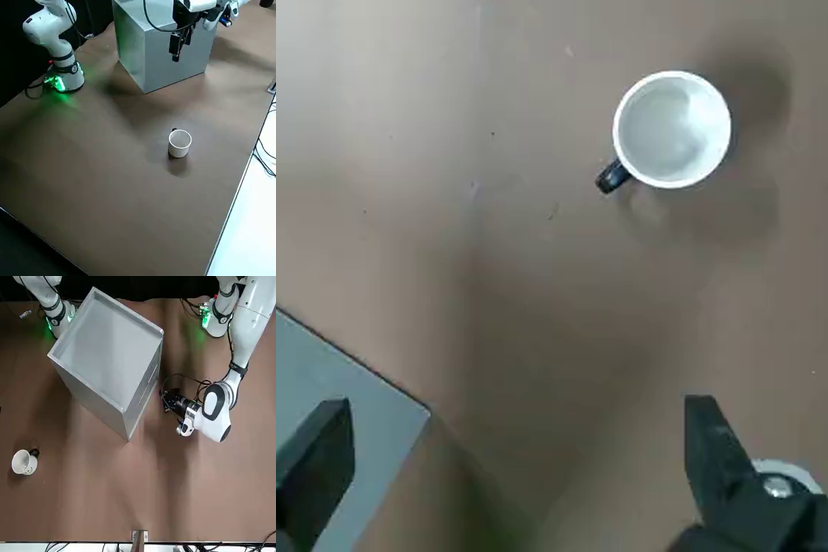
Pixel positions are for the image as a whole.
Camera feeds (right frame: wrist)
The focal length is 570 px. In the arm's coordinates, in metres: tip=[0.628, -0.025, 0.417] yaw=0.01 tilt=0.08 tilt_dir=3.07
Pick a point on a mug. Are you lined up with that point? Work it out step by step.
Mug: pixel (670, 130)
Where the gripper would land: (581, 215)
Gap right in the image: about 0.085 m
Gap up in the image: about 0.082 m
Image right, in the arm's axes = (cos(yaw), sin(yaw)) = (cos(0.01), sin(0.01)) = (1.000, 0.010)
Image up, in the arm's axes = (-sin(yaw), cos(yaw)) = (-0.010, 1.000)
Move = gap right * image right + gap up * image up = 0.085 * (1.000, 0.010) + 0.082 * (-0.010, 1.000) = (0.084, 0.083) m
Target = tip + move = (0.628, -0.025) + (0.084, 0.083) = (0.712, 0.058) m
Distance to move = sqrt(0.084^2 + 0.083^2) = 0.118 m
Lined up (within 0.02 m)? 0.118 >= 0.02, so no
